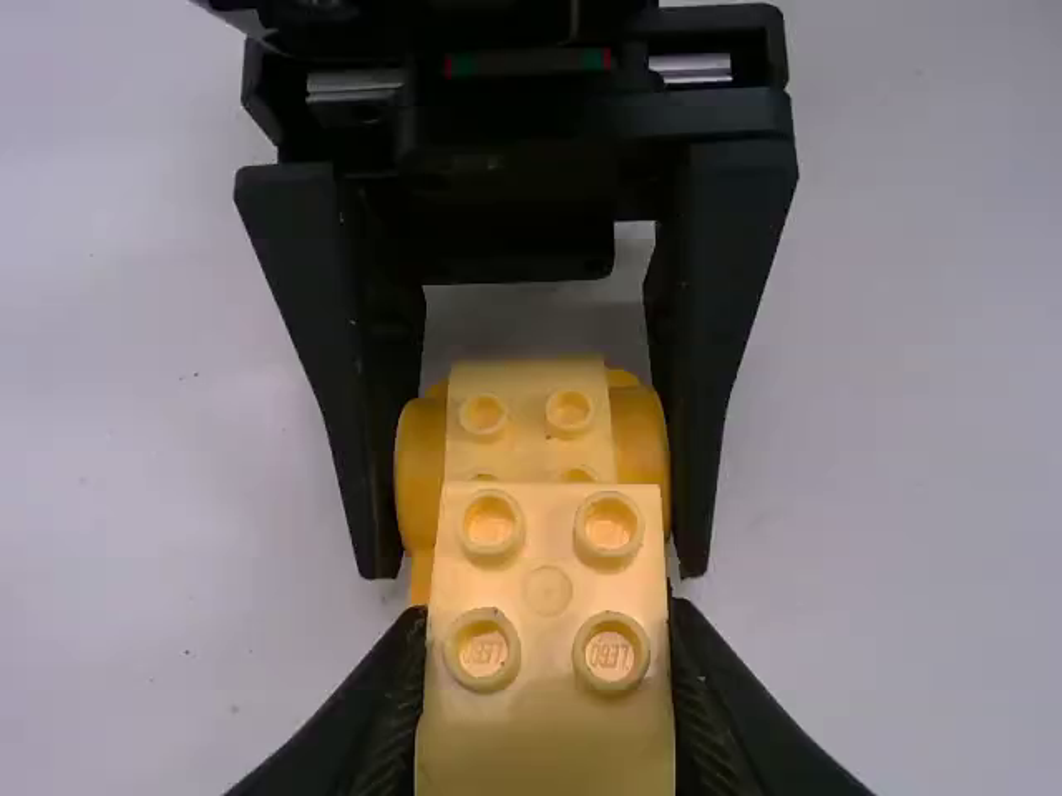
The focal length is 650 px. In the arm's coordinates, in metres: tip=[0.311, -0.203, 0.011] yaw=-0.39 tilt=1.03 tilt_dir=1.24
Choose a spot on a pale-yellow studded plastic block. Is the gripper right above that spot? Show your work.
Pale-yellow studded plastic block: at (548, 692)
Where the gripper would land: (548, 639)
Offset right in the image ≈ 0.001 m
Offset up in the image ≈ -0.008 m
Image right, in the arm's axes = (cos(yaw), sin(yaw)) = (cos(-0.39), sin(-0.39)) = (0.925, -0.380)
Image up, in the arm's axes = (-sin(yaw), cos(yaw)) = (0.380, 0.925)
Move = offset right × image right + offset up × image up = 0.001 × (0.925, -0.380) + (-0.008) × (0.380, 0.925) = (-0.002, -0.008) m
Goal = tip + move = (0.311, -0.203) + (-0.002, -0.008) = (0.309, -0.211) m
Length of the move = √((-0.002)² + (-0.008)²) = 0.008 m
Lined up (within 0.02 m)? 0.008 < 0.02, so yes
